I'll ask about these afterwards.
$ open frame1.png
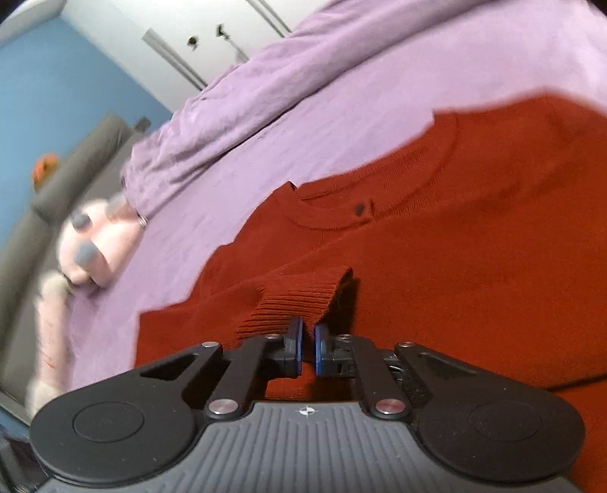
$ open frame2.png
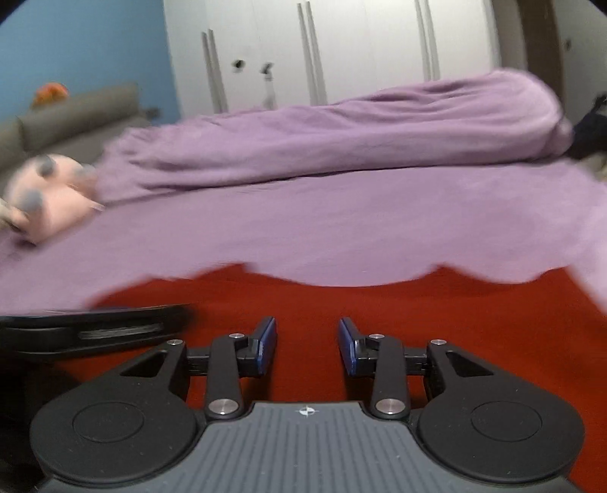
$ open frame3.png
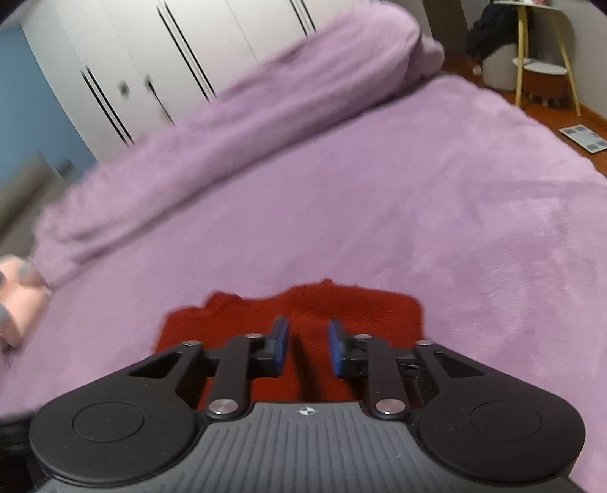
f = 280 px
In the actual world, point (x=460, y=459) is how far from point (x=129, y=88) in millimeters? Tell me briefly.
Approximately 2355 mm.
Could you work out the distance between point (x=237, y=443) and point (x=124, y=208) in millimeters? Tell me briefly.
About 701 mm, straight-line.
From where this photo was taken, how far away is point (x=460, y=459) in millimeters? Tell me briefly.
Looks like 36 mm.
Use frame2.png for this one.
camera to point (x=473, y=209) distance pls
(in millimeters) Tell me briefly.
317 mm from the camera.
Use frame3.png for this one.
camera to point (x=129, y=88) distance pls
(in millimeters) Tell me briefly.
Somewhere near 1493 mm.
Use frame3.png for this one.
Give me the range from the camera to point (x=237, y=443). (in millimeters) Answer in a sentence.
I'd estimate 45 mm.
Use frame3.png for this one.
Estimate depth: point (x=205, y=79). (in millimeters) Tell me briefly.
1566 mm from the camera.
